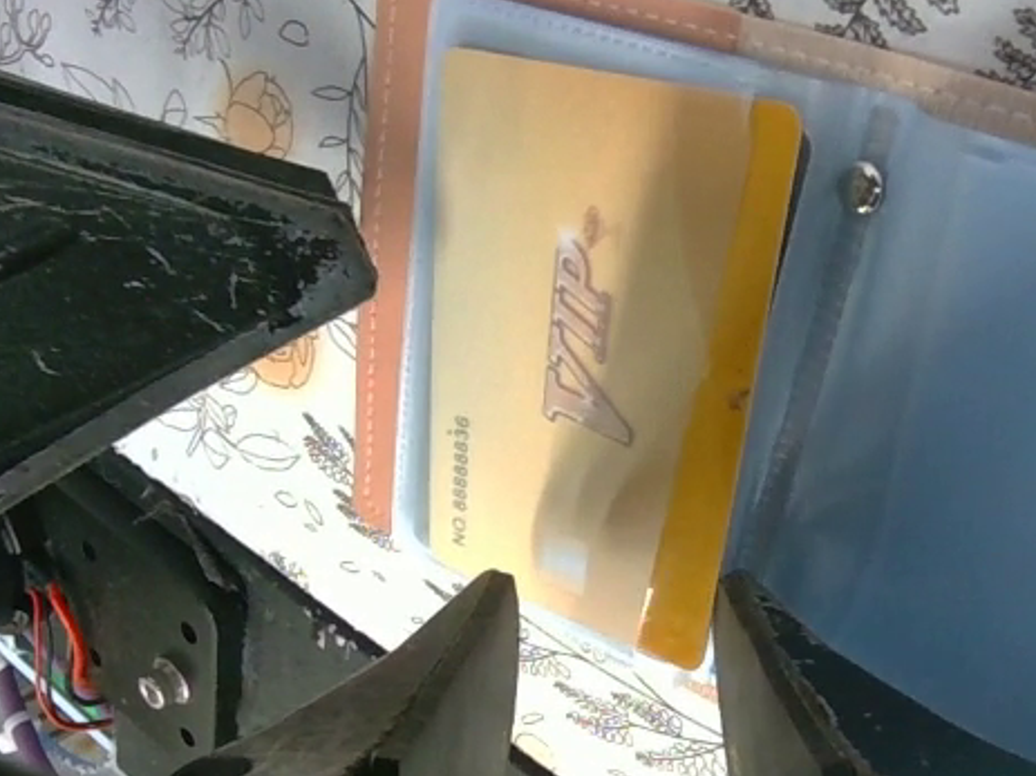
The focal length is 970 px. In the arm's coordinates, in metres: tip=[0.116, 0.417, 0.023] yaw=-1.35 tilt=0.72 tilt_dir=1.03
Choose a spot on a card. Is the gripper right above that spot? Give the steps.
Card: pixel (614, 177)
Going straight down, the gripper lands at: (635, 577)
Gap right in the image ≈ -0.003 m
Gap up in the image ≈ 0.061 m
Image right, in the arm's axes = (cos(yaw), sin(yaw)) = (cos(-1.35), sin(-1.35)) = (0.219, -0.976)
Image up, in the arm's axes = (-sin(yaw), cos(yaw)) = (0.976, 0.219)
Move = gap right * image right + gap up * image up = -0.003 * (0.219, -0.976) + 0.061 * (0.976, 0.219) = (0.059, 0.016) m
New position = tip + move = (0.116, 0.417) + (0.059, 0.016) = (0.175, 0.433) m
Length of the move = sqrt(0.059^2 + 0.016^2) = 0.061 m
Lined up (within 0.02 m)? 0.061 >= 0.02, so no
